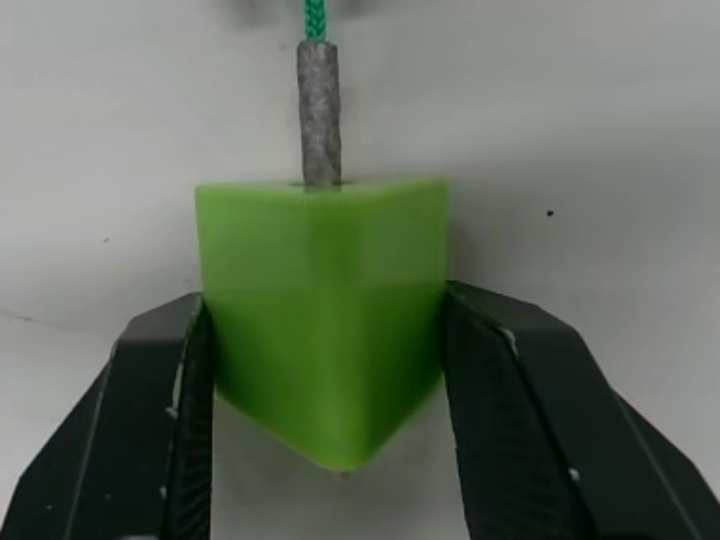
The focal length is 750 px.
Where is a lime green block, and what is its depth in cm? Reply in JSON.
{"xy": [324, 311], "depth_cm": 8.0}
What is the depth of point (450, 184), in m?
0.097
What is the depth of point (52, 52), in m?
0.102
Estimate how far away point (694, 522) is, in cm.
6.0
